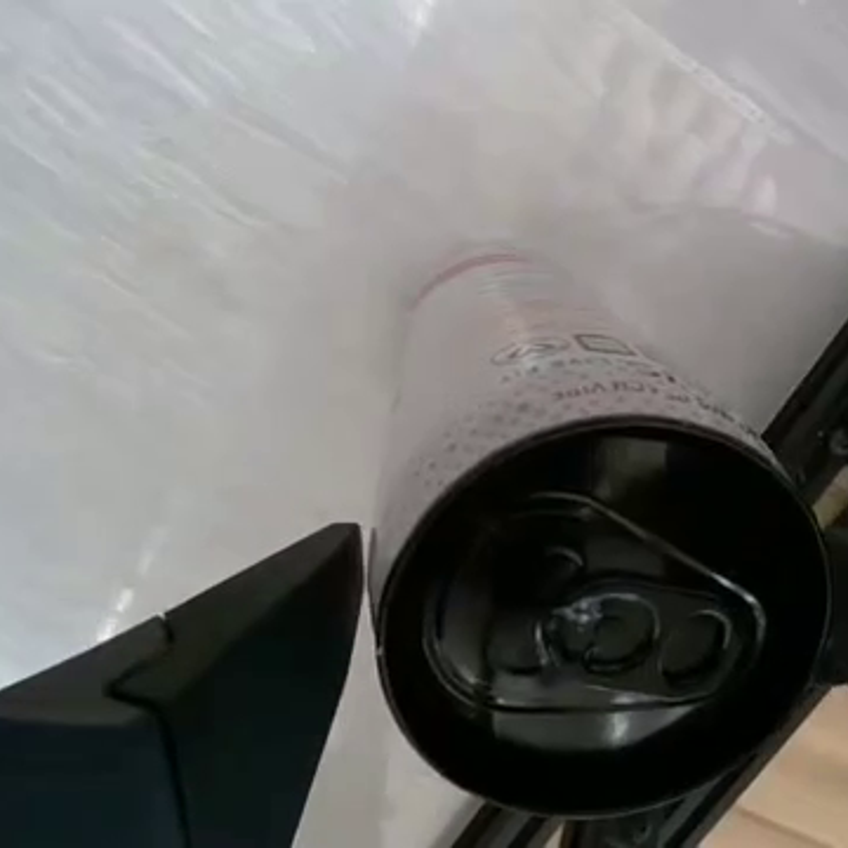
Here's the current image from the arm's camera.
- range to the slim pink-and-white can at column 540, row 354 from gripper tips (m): 0.03
